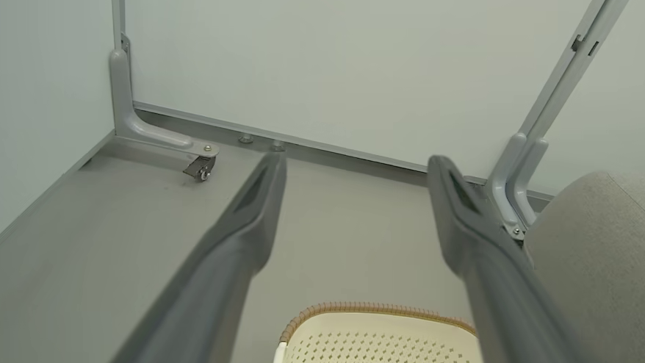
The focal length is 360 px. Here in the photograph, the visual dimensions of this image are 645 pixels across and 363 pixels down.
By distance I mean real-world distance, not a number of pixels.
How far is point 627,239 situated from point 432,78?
0.487 metres

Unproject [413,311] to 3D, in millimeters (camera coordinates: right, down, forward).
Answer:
(125, 174, 496)

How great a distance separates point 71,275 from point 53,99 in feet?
0.926

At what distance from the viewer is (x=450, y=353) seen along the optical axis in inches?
20.63

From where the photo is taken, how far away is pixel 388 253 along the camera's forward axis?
791 millimetres

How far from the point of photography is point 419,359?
0.543 metres

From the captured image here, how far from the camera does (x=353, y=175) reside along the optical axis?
3.213ft

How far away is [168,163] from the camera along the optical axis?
839 millimetres

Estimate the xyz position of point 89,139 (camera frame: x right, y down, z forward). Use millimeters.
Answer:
(-430, -79, 684)

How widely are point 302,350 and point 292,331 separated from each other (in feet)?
0.258

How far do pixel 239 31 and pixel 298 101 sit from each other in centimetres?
20.4

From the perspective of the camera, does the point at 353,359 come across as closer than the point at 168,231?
Yes

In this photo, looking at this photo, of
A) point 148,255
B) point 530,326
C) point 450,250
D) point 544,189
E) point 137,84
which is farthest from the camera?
point 544,189

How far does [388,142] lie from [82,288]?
2.262 feet

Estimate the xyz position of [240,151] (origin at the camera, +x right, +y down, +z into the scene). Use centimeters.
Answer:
(-21.2, -8.1, 96.0)

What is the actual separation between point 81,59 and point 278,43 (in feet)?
1.204

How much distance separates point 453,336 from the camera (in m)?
0.511

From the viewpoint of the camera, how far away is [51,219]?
0.683 metres

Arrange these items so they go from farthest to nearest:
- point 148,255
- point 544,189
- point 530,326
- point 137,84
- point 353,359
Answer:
point 544,189 > point 137,84 > point 148,255 > point 353,359 > point 530,326

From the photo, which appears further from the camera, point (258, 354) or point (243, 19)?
point (243, 19)

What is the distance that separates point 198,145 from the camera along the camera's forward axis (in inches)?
31.79

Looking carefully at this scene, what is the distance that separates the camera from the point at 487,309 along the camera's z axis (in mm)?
70

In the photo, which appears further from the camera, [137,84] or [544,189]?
[544,189]
